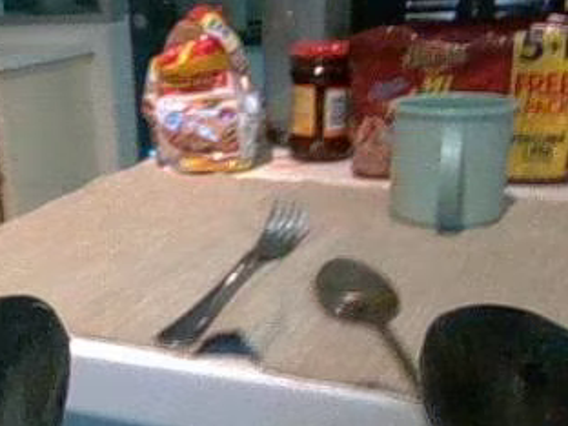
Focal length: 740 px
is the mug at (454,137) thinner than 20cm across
yes
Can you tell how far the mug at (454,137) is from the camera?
47.3cm
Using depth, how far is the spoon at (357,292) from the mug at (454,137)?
15.1cm
